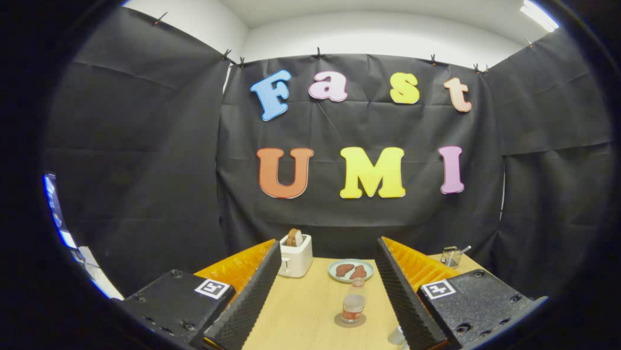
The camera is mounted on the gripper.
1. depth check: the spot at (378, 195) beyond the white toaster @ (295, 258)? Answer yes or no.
yes
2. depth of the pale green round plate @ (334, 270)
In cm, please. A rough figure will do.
About 77 centimeters.
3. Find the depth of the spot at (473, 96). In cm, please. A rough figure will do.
About 79 centimeters.
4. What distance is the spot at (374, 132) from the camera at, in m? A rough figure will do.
0.94 meters from the camera.
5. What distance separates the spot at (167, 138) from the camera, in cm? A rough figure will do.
Looks like 72 centimeters.
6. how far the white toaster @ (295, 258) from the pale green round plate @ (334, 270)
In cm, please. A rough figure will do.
22 centimeters
